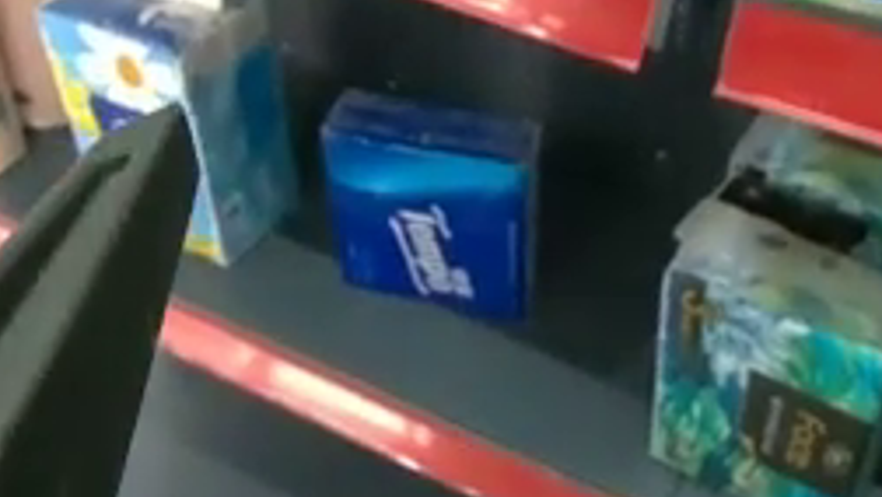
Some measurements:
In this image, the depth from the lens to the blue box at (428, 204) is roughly 83.8 cm.
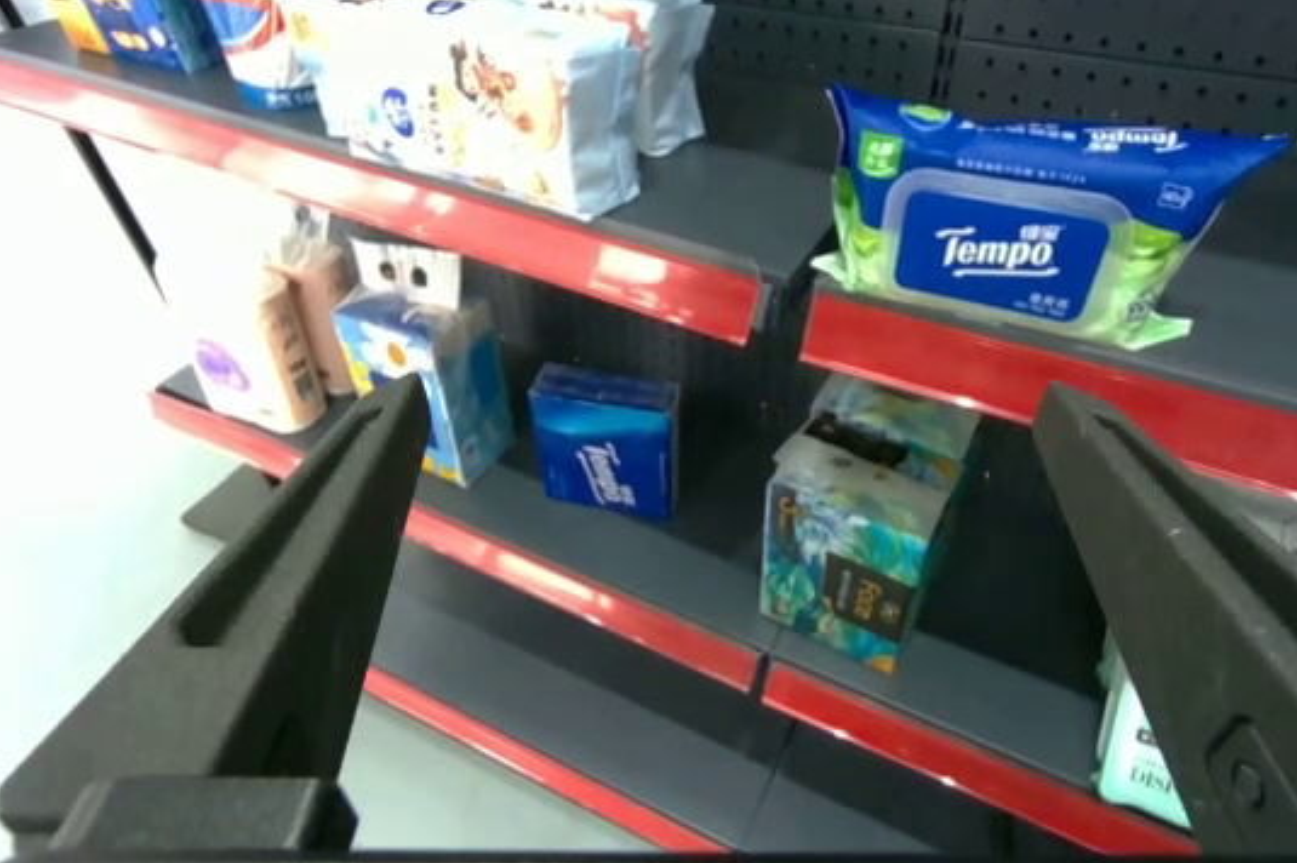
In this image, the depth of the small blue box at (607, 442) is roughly 84.0 cm.
